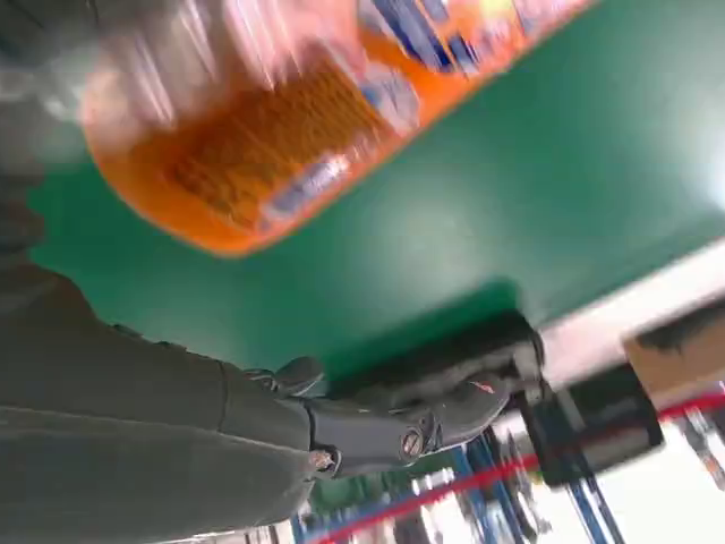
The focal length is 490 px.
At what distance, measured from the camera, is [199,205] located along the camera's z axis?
16.0 centimetres

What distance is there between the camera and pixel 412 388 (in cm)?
54.1

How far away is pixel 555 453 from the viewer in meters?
1.43

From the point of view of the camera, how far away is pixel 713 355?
2.550 ft

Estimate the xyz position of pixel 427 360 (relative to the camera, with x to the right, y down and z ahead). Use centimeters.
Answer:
(7.2, 9.8, 53.8)

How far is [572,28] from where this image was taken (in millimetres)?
233

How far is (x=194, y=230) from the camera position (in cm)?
16.8

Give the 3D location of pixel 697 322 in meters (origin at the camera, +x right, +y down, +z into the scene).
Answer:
(0.469, 0.071, 0.664)

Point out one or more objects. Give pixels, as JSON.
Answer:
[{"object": "bottle", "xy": [330, 136]}]

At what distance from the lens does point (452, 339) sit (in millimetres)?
543

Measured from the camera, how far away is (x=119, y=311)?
1.071 ft
